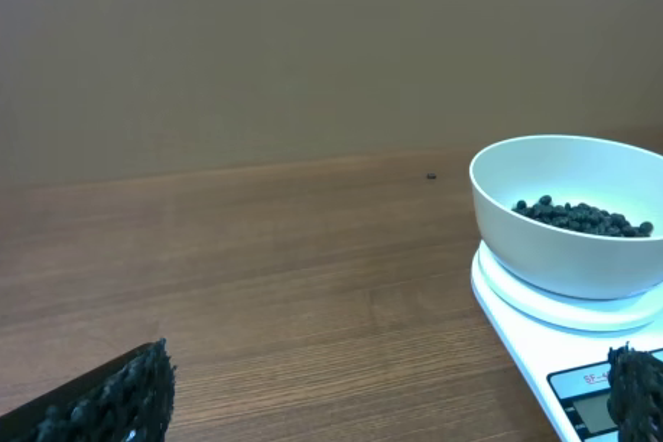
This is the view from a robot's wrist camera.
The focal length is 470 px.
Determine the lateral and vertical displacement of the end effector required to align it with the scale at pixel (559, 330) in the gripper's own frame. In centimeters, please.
right 10.5 cm and down 13.7 cm
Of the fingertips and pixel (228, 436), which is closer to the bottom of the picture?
pixel (228, 436)
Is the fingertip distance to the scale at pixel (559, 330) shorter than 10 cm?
no
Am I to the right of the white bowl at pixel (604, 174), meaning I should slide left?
no
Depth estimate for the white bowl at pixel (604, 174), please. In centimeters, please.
39.4 cm
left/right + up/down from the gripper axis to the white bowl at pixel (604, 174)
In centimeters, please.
right 17.2 cm and down 7.7 cm
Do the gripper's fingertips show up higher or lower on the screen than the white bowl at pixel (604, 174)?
lower
